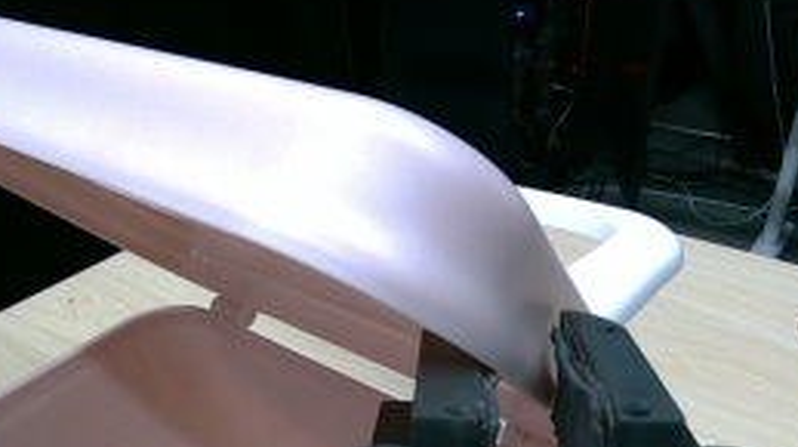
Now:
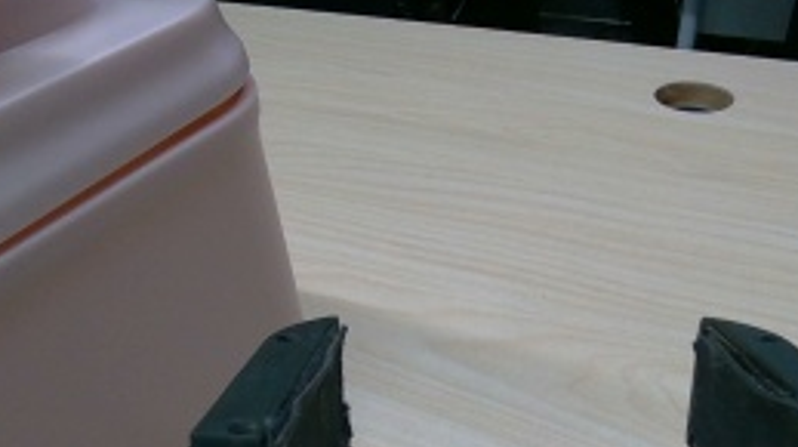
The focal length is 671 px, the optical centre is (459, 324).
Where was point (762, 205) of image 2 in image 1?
out of view
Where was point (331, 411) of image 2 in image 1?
on the gripper
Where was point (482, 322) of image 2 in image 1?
out of view
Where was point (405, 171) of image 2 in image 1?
hidden
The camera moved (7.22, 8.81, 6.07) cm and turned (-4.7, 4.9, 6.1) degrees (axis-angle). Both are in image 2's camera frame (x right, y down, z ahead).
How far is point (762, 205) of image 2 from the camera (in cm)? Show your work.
Match in image 1: out of view, so can't triangulate
Depth ≈ 33.2 cm
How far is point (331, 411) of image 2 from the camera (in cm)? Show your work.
Match in image 1: it moves with the camera, so can't triangulate
Depth ≈ 9.3 cm
